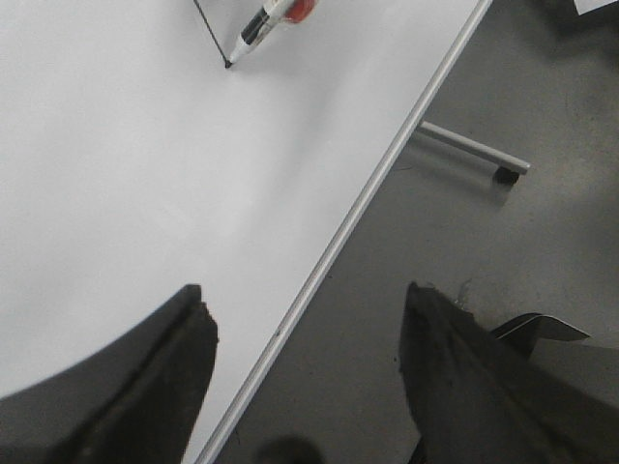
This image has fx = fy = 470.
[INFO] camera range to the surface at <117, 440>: 6.9 centimeters
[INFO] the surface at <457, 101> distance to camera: 132.3 centimeters
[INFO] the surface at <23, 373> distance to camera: 30.9 centimeters
